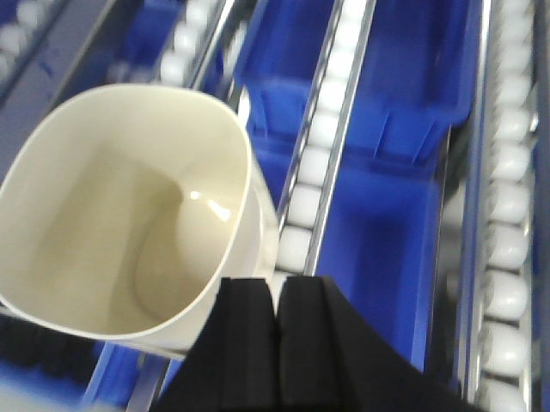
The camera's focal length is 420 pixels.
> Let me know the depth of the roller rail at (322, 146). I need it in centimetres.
34.3 centimetres
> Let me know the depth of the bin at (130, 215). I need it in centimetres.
33.0 centimetres
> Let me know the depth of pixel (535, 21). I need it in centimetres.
39.9 centimetres
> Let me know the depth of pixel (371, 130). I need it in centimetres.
71.0 centimetres
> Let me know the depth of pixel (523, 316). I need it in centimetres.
28.0 centimetres
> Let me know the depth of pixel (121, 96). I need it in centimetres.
24.4 centimetres
